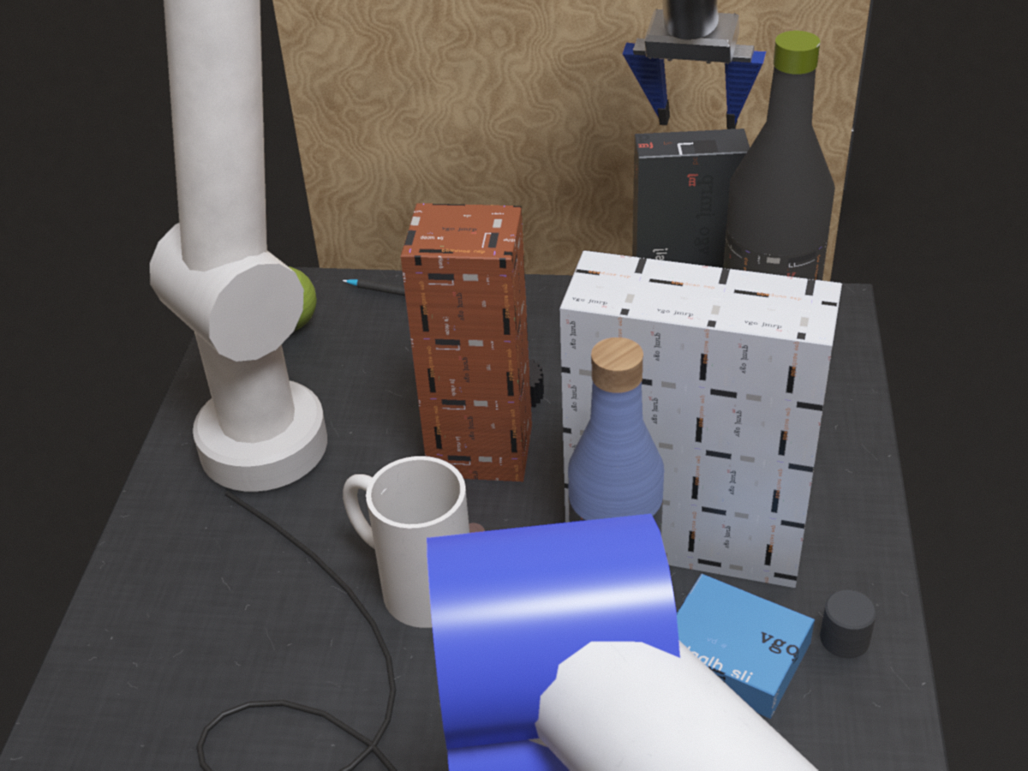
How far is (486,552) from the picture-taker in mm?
577

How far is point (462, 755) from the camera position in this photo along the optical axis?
23.07 inches

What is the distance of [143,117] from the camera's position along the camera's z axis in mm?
3208

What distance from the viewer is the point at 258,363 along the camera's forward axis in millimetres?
955

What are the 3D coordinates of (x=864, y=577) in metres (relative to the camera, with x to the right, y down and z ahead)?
(0.246, 0.135, 0.920)

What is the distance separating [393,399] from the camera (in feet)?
3.55

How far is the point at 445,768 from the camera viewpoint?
0.82 meters

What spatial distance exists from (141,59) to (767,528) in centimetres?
296.1

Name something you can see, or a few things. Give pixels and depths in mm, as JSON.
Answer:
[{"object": "box", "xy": [744, 640], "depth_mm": 851}]

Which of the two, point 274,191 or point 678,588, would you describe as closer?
point 678,588

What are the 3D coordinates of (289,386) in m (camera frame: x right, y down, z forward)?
(-0.173, 0.001, 1.010)

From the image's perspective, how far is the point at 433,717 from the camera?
84.9 centimetres

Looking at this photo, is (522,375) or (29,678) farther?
(29,678)

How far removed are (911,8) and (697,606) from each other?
298.6 cm

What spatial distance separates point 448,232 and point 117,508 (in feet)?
1.13

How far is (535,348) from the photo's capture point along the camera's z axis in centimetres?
112.5

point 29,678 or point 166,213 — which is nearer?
point 29,678

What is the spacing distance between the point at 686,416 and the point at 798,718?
0.20 metres
